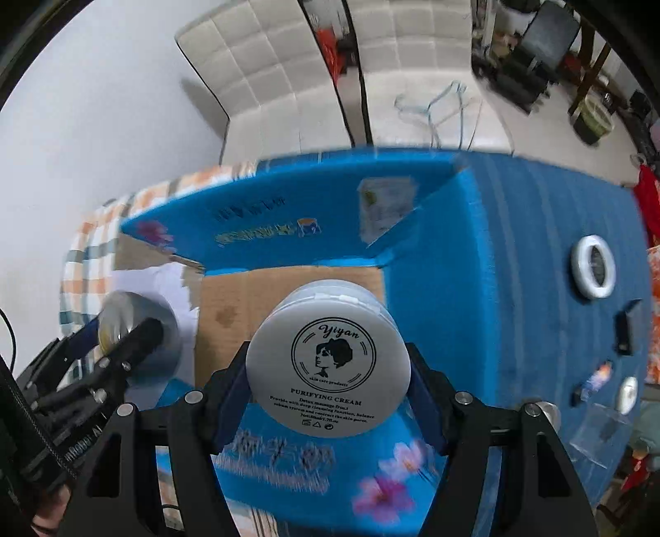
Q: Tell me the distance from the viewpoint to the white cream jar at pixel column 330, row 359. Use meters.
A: The depth is 0.093 m.
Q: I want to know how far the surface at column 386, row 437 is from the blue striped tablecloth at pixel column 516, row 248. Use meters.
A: 0.223 m
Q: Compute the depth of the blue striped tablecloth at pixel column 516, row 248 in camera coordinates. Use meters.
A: Estimated at 0.209 m.
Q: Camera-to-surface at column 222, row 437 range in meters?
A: The camera is 0.065 m from the surface at column 222, row 437.
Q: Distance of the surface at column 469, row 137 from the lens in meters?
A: The camera is 0.517 m from the surface at column 469, row 137.
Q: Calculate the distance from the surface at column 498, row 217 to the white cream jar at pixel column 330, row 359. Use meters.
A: Roughly 0.238 m in a straight line.
